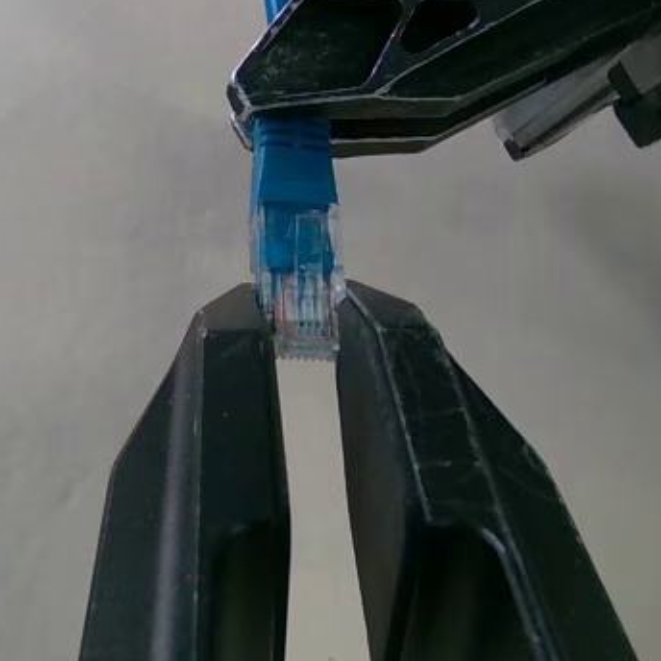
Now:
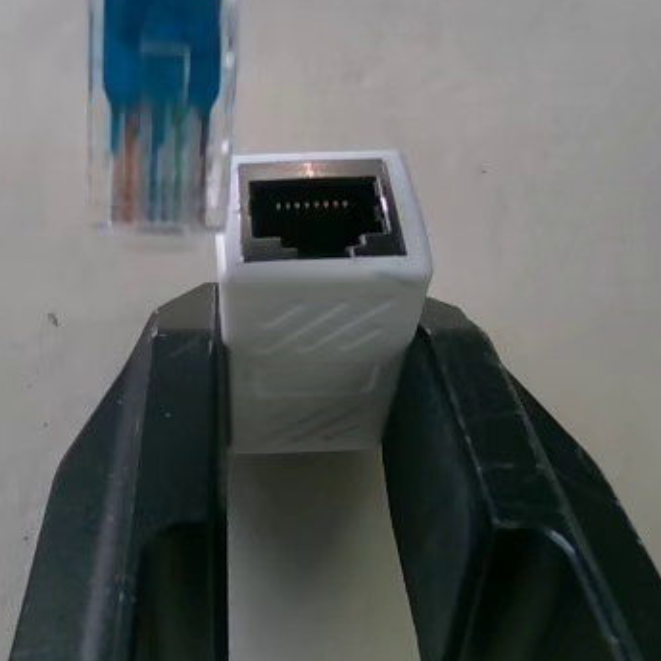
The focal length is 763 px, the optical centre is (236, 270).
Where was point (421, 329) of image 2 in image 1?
on the gripper
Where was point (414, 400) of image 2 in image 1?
on the gripper
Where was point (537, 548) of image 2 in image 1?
on the gripper
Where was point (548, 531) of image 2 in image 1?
on the gripper
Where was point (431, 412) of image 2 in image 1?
on the gripper
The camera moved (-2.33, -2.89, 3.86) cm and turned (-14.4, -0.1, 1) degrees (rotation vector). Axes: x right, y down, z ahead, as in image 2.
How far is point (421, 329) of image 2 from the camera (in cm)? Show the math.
Same point in image 1: it moves with the camera, so can't triangulate
Depth by eye ~ 8.1 cm
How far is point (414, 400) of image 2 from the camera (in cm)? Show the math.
Same point in image 1: it moves with the camera, so can't triangulate
Depth by eye ~ 7.9 cm
